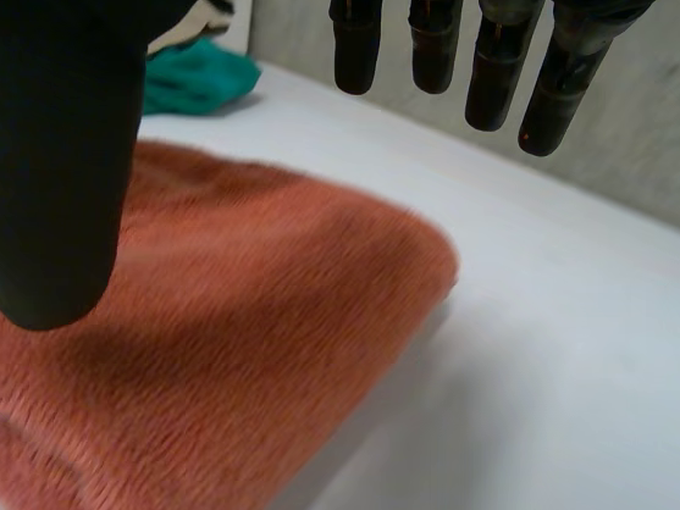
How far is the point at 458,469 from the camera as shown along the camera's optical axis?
0.185 meters

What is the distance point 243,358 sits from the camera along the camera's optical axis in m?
0.158

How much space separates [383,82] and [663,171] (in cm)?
39.7

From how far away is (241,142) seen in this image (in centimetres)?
46.1

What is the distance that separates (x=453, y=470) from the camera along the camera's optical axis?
0.184 metres

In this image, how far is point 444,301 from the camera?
28.8 cm

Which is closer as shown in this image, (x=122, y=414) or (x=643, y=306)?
(x=122, y=414)

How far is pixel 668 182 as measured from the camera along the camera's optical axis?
1.754ft

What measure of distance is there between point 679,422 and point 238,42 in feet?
2.846

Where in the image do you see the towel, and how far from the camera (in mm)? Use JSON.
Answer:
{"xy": [194, 375], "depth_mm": 149}

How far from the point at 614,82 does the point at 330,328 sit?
531 mm

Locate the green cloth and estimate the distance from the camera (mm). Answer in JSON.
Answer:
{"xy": [194, 78], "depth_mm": 473}

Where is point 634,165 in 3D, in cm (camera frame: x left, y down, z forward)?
(-33.8, -10.3, 55.2)

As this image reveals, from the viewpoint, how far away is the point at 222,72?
0.509 m

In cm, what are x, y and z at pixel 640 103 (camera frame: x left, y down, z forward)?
(-33.3, -16.9, 53.3)

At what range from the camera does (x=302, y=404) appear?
0.158m

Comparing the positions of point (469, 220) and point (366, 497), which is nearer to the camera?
point (366, 497)

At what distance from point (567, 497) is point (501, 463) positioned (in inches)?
1.05

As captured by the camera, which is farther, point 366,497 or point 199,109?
point 199,109
